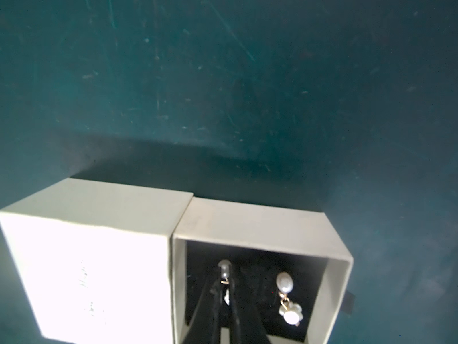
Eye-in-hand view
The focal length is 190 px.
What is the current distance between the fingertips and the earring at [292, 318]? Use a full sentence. The gap from the gripper tips to the earring at [292, 318] is around 4.3 centimeters.
